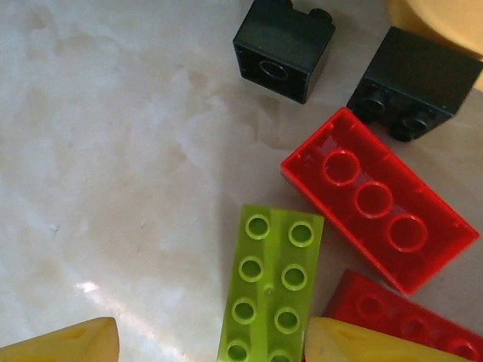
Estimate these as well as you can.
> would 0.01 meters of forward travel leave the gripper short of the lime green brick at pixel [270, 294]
Yes
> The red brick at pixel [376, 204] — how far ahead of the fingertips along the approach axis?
3.9 centimeters
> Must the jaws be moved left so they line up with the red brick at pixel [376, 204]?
No
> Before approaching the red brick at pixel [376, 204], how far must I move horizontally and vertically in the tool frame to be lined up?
Right: 5.9 centimeters; up: 2.2 centimeters
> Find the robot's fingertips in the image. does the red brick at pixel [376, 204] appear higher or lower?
Higher
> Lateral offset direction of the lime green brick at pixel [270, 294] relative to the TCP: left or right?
Right
